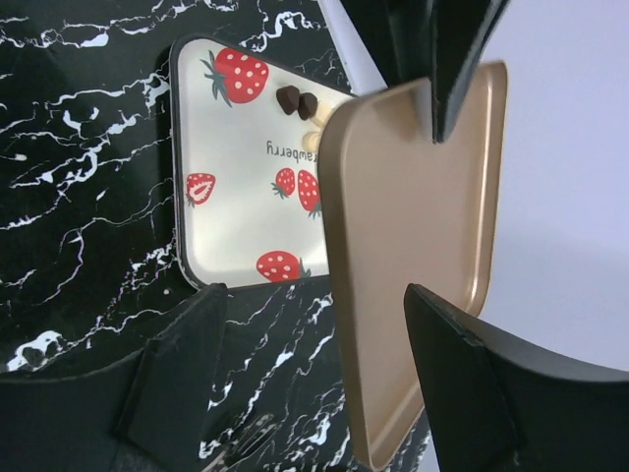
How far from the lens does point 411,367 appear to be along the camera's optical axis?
0.231 m

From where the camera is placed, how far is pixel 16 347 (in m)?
0.275

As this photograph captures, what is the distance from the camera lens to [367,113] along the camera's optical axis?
0.140 metres

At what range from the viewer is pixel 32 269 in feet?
0.935

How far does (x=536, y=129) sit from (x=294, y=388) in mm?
466

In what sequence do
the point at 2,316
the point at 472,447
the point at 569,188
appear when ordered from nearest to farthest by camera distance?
1. the point at 472,447
2. the point at 2,316
3. the point at 569,188

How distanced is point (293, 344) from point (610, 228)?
0.467 metres

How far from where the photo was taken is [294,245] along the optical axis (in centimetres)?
48.0

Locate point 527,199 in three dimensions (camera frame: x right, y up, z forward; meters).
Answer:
(0.314, 0.062, 0.575)

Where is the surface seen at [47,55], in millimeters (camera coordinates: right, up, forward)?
(-214, 146, 300)

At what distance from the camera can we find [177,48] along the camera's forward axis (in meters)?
0.370

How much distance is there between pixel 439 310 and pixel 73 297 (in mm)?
302

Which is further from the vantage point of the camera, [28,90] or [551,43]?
[551,43]

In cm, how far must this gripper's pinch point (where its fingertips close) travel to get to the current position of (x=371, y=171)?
5.2

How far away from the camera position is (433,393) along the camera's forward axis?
109 mm

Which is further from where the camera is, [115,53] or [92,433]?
[115,53]

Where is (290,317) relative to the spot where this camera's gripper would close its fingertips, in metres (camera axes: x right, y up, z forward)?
(-0.033, -0.075, 0.324)

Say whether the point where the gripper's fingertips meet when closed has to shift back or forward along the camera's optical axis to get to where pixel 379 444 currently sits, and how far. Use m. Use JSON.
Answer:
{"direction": "forward", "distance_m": 0.057}

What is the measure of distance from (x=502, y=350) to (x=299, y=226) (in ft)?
1.367

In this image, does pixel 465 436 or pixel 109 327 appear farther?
pixel 109 327

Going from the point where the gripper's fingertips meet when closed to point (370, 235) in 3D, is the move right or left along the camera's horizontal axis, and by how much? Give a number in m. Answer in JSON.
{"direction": "right", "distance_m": 0.023}

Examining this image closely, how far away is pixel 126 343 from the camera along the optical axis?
0.282 ft

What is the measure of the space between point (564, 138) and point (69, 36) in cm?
56.4

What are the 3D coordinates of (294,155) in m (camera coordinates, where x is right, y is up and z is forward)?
(-0.031, 0.108, 0.492)

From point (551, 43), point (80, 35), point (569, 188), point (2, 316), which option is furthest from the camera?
point (569, 188)

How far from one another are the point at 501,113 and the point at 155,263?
0.308 metres

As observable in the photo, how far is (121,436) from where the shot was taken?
0.068m
